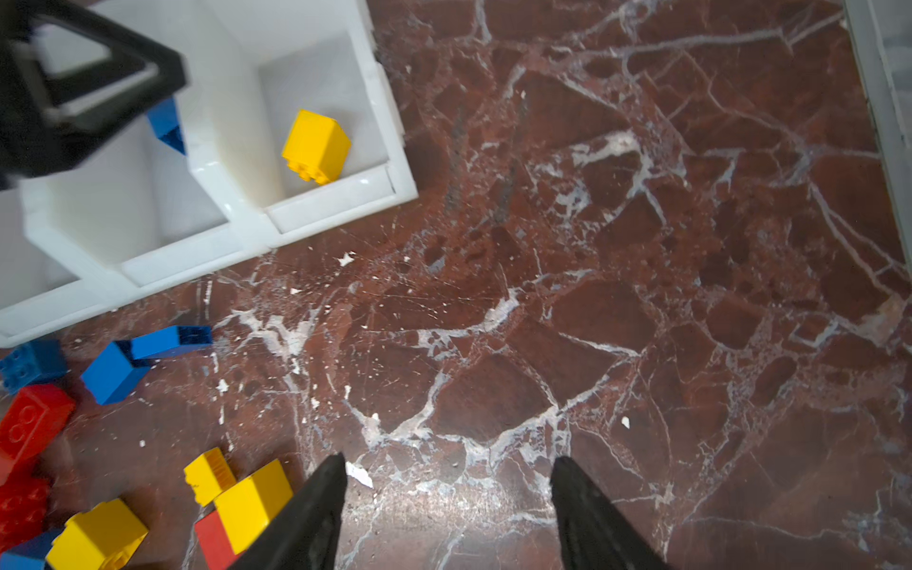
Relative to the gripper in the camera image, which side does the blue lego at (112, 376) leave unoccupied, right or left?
right
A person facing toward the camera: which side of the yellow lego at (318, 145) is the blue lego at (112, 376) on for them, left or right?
right
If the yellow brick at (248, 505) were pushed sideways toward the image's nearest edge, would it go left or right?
left
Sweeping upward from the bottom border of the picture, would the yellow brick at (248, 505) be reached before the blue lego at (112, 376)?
yes
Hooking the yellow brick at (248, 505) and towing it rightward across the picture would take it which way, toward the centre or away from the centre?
toward the centre
